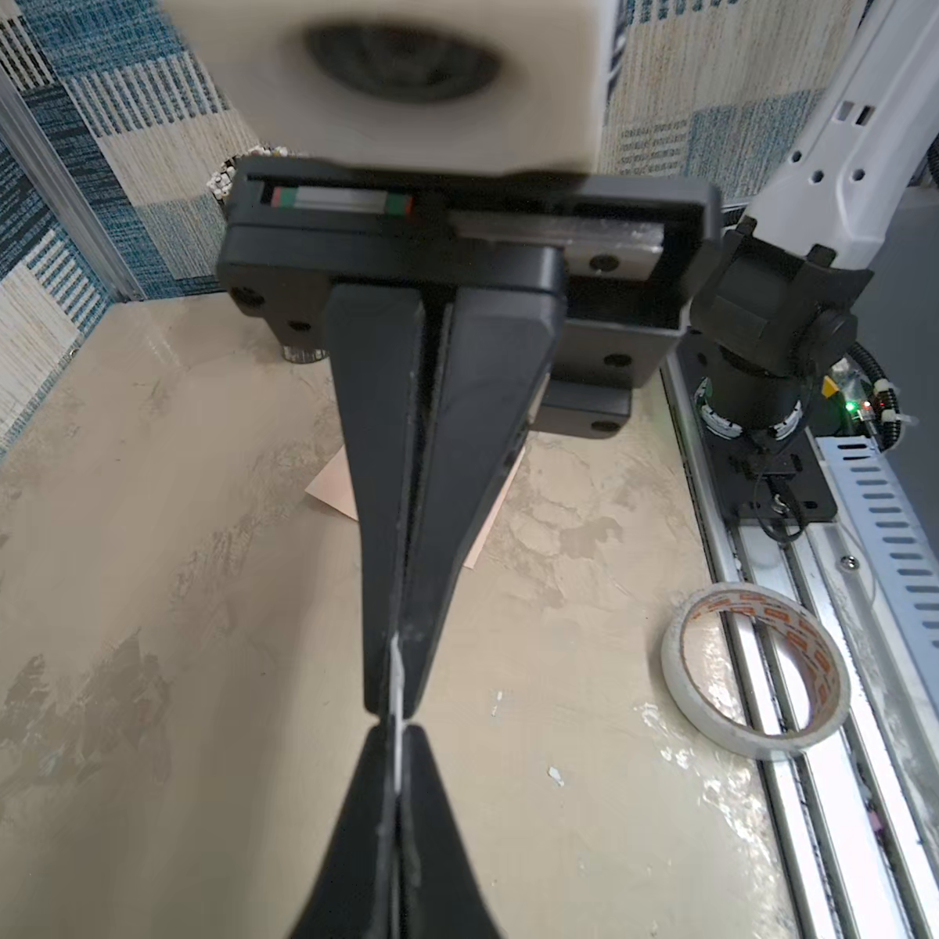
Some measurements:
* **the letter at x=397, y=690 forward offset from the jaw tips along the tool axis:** 0.8 cm
